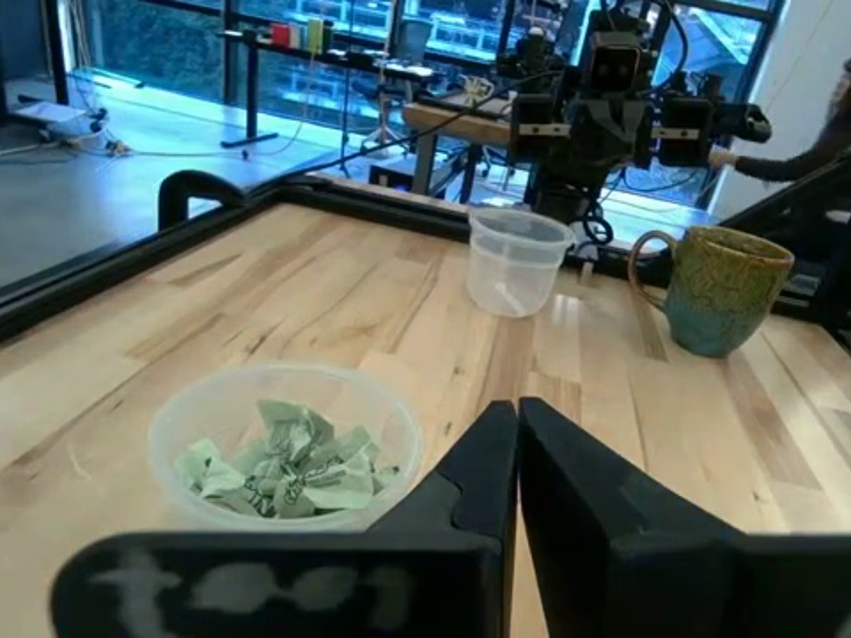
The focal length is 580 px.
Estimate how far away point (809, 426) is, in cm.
48.8
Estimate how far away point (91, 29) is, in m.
4.854
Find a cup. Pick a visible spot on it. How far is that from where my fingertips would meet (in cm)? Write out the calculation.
Where the fingertips would meet: at (522, 426), depth ≈ 11.0 cm
Cup: at (731, 264), depth ≈ 51.9 cm
Ahead = object depth − fingertip depth = 51.9 − 11.0 = 40.9 cm
Right of the fingertips ≈ 22.8 cm
Down from the fingertips ≈ -7.4 cm
Distance = √(ahead² + right² + down²) = √(40.9² + 22.8² + (-7.4)²) = 47.4 cm
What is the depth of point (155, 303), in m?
0.462
